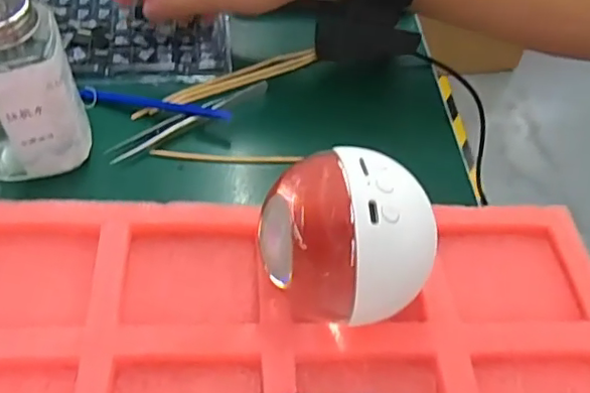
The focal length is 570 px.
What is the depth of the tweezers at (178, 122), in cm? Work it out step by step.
Edge pixels: (115, 148), (268, 85)
Real size across the line of sight ≈ 10.7 cm
Size in pixels = √((268 − 115)² + (148 − 85)²) = 165 px
Depth = focal length × real size / size in pixels = 570 × 10.7 / 165 = 37.0 cm
